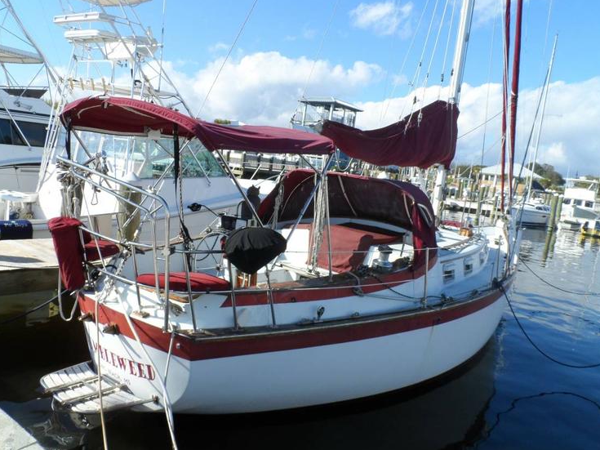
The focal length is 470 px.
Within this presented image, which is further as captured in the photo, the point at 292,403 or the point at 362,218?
the point at 362,218

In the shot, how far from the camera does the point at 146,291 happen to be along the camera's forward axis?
4.73 m

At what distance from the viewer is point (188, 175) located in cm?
1232

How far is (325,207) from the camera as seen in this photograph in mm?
5710

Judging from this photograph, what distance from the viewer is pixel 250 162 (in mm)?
32101

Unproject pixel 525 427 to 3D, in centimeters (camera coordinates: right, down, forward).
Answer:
(295, 265, 615)

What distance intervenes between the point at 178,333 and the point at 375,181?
363 centimetres

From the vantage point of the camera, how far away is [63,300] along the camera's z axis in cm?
879

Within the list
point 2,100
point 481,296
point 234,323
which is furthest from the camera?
point 2,100

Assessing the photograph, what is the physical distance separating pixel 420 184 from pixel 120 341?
6.08 metres

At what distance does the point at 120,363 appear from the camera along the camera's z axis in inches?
188

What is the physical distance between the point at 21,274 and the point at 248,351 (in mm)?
4364

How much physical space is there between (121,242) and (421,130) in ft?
15.1

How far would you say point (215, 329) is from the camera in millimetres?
4524

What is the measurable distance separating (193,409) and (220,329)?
918 mm

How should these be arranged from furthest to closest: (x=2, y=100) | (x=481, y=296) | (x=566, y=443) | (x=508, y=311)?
(x=2, y=100)
(x=508, y=311)
(x=481, y=296)
(x=566, y=443)

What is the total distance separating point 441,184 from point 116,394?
6291mm

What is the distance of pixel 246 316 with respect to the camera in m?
4.70

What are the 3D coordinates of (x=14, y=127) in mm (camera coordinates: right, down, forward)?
(-8906, -3028, 14630)

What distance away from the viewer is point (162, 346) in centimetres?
442

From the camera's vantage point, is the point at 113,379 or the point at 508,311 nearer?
the point at 113,379

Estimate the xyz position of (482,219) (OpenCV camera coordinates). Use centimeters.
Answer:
(1396, -44, 3615)
